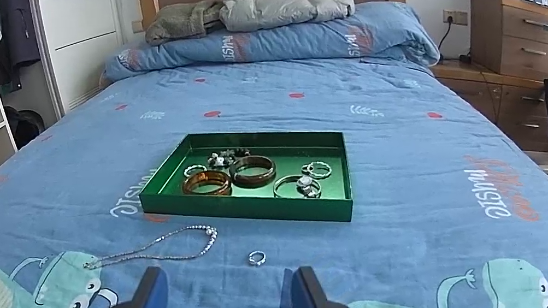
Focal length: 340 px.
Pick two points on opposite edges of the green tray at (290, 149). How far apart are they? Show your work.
Actual span: about 31.4 cm
Edges: (153, 176), (349, 176)
Span in the image = 349 - 153 = 196 px
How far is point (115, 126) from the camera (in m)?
0.88
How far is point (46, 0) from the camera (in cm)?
132.1
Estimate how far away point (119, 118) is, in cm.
94.2
